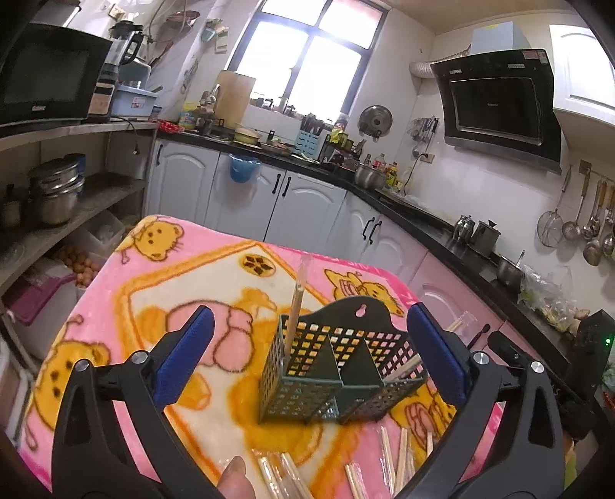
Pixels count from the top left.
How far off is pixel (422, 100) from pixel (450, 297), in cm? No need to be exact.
191 centimeters

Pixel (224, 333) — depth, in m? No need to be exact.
0.33 meters

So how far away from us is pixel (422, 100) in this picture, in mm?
1676 millimeters

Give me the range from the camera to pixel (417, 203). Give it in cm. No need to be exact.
141 centimeters

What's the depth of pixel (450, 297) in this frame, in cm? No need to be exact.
62 centimeters

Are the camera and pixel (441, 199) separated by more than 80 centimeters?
Yes

